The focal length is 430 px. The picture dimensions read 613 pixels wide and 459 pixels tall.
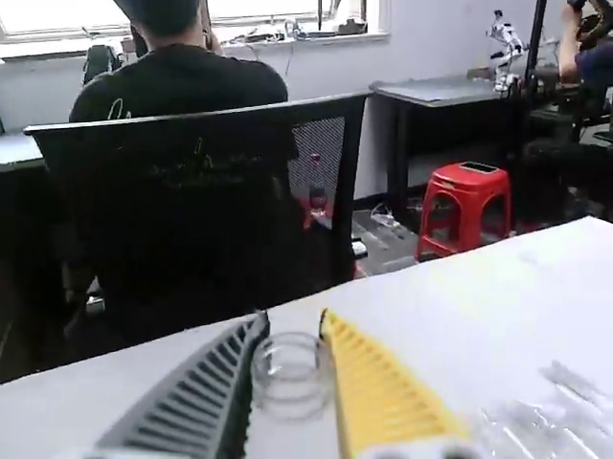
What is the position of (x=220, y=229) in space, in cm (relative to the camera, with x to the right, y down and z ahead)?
(-13.1, -0.1, 65.3)

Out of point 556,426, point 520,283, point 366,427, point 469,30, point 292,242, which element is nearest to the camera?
point 366,427

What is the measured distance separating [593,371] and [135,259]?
575 mm

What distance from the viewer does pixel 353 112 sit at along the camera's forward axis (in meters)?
0.633

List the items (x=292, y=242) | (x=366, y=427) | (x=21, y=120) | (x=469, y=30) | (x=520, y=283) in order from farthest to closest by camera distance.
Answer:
(x=469, y=30), (x=21, y=120), (x=292, y=242), (x=520, y=283), (x=366, y=427)

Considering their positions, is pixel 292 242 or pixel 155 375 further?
pixel 292 242

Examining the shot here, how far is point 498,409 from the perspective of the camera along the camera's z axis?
374 millimetres

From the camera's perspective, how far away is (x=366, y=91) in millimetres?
1817

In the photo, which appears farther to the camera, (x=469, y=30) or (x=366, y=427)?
(x=469, y=30)

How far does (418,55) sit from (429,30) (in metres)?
0.109

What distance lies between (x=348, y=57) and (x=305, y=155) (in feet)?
4.109

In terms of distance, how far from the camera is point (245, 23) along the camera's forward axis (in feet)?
5.183

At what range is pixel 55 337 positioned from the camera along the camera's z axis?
117.6cm

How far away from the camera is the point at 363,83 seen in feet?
5.916

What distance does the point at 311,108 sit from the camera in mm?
605

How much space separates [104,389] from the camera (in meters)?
0.420

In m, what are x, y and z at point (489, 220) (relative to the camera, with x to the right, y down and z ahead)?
(0.670, -0.034, 1.593)

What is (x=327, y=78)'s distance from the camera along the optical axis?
5.704ft

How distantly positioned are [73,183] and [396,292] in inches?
17.03

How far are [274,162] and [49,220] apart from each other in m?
0.872

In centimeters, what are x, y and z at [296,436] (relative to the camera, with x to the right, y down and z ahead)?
(-0.9, 17.5, 36.6)

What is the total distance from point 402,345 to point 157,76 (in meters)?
0.562

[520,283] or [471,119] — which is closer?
[520,283]
